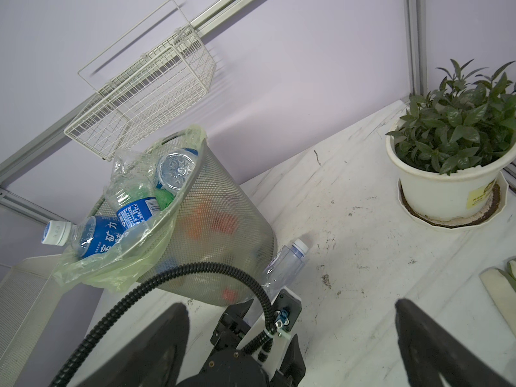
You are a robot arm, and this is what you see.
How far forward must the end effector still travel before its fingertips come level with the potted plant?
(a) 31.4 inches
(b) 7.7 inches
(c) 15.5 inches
(b) 7.7 inches
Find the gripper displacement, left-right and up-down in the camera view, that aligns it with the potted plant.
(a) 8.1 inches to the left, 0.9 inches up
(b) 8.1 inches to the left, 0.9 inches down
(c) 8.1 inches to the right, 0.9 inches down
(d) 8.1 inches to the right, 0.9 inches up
(d) 8.1 inches to the right, 0.9 inches up
